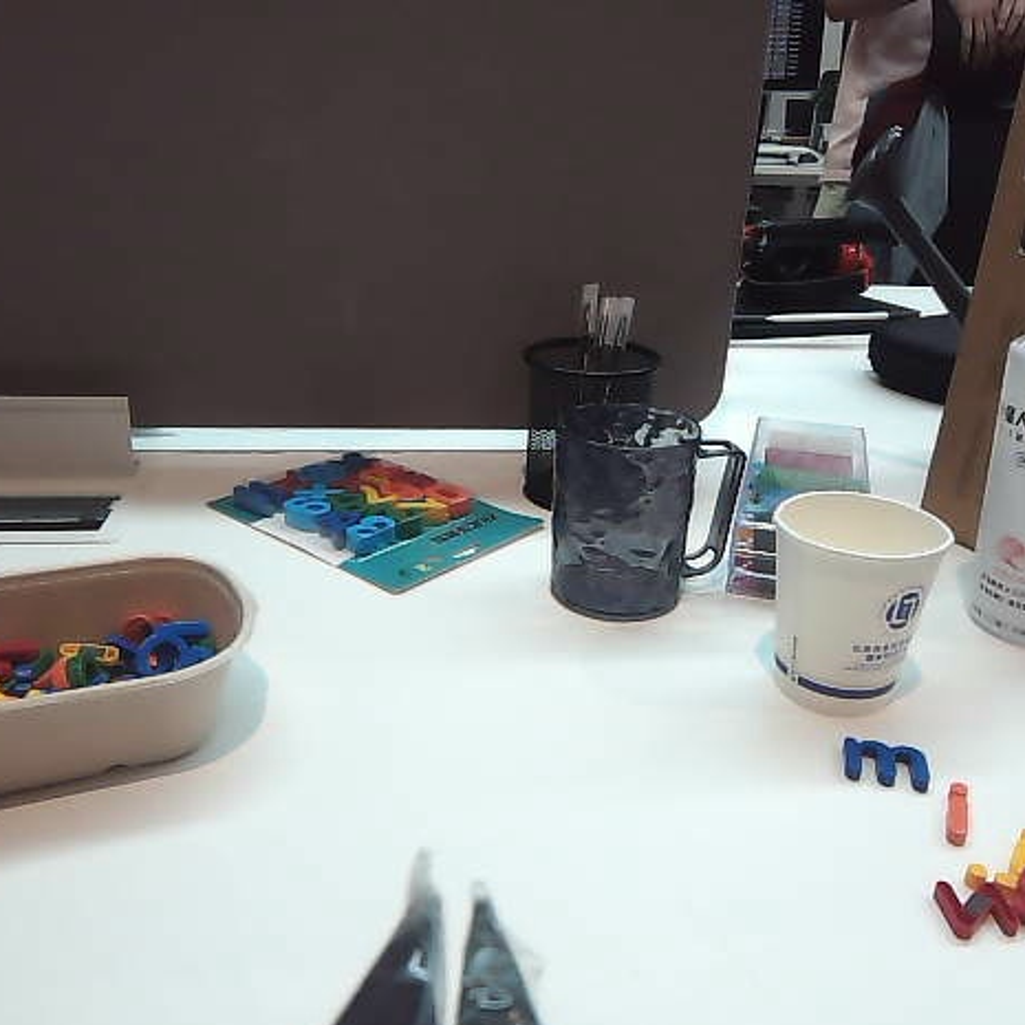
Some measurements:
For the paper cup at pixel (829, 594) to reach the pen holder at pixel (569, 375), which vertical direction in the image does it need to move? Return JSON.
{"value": "up"}
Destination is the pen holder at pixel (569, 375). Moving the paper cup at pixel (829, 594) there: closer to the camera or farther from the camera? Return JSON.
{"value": "farther"}
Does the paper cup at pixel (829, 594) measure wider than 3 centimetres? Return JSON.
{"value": true}
